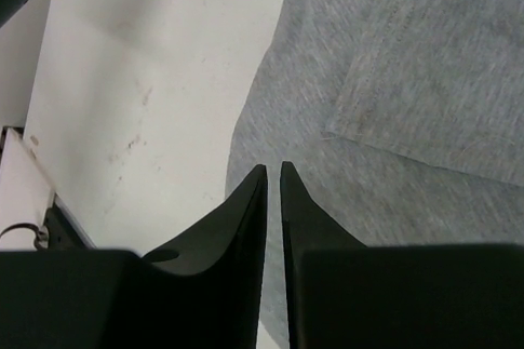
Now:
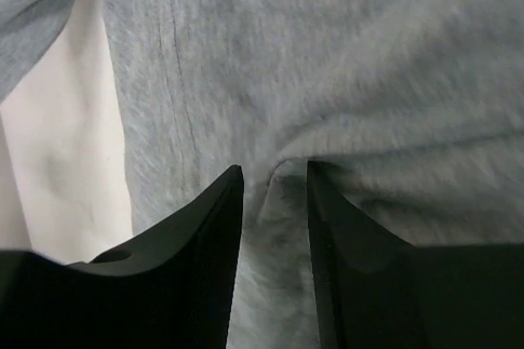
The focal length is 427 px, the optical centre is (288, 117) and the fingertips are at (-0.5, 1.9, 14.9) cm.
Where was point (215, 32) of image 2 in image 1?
[444, 24]
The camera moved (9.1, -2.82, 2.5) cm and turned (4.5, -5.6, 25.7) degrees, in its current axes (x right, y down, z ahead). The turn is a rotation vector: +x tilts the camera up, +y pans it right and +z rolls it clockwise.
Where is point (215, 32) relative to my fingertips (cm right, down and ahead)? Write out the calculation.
Match in image 1: (444, 24)
Lens distortion: small
Without the rotation = (444, 24) rotated by (-4.5, 5.6, -25.7) degrees = (438, -13)
Parallax in x = 438 - 215 = 223 px
Pixels from centre = 438 - 288 = 150 px
Depth = (focal length × move right - pixels from centre × move ahead) / parallax = (427 × 9.1 - 150 × 2.5) / 223 = (3885.7 - 375) / 223 = 3510.7 / 223 = 15.7 cm
Right of the camera = (x - centre x) × depth / focal length = (215 - 288) × 15.7 / 427 = -2.7 cm
Down from the camera = (y - centre y) × depth / focal length = (32 - 117) × 15.7 / 427 = -3.1 cm
Offset = (right, down, depth) - fingertips = (-2.7, -3.1, 15.7) - (-0.5, 1.9, 14.9) = (-2.2, -5.0, 0.8) cm
Is that point where the fingertips would close? no
